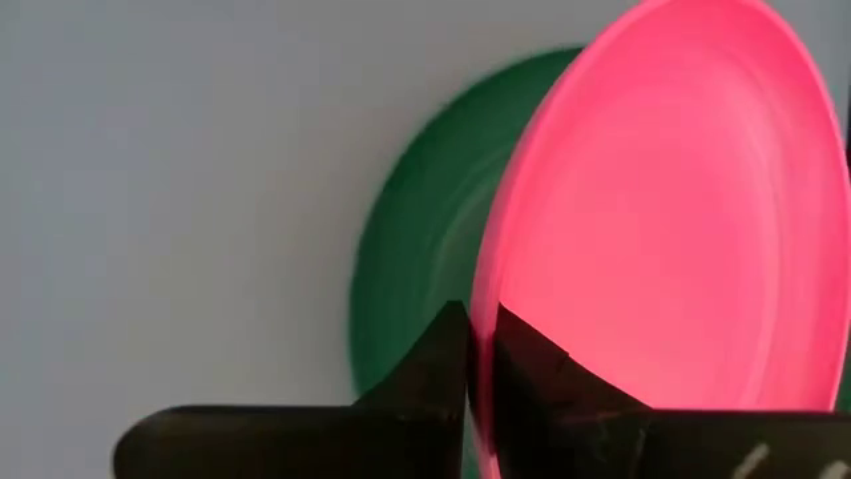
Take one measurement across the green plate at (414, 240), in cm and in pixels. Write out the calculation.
Real span: about 18.0 cm
Edge pixels: (359, 392), (503, 69)
Apparent span = sqrt((503 - 359)^2 + (392 - 69)^2) = 354 px
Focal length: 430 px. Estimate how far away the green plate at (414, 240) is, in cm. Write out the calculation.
Depth = focal length * real span / apparent span = 430 * 18.0 / 354 = 21.9 cm
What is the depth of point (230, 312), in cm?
20.5
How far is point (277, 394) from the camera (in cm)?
20.7
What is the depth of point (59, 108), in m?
0.197
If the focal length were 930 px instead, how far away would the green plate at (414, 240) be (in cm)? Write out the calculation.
Depth = focal length * real span / apparent span = 930 * 18.0 / 354 = 47.3 cm
